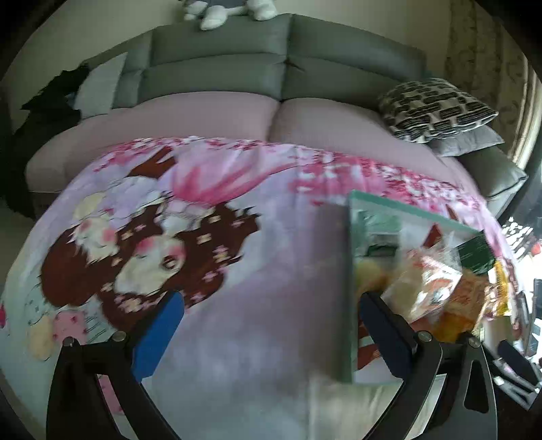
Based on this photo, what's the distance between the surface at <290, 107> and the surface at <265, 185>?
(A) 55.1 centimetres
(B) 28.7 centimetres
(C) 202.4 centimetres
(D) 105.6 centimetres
A
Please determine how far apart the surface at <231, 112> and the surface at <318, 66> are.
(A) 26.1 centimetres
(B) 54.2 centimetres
B
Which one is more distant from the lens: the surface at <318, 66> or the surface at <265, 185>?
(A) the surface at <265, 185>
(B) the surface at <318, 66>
B
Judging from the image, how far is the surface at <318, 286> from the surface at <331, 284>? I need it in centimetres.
1.4 centimetres
